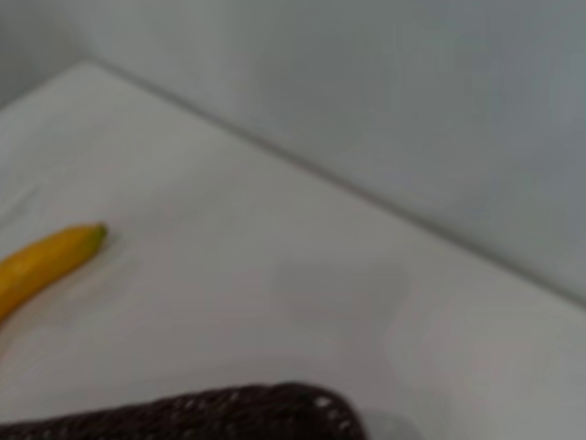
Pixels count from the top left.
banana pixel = (x=40, y=265)
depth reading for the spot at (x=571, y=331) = 15.4 in
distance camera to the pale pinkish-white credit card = No pale pinkish-white credit card in this image
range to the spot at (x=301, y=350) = 16.3 in
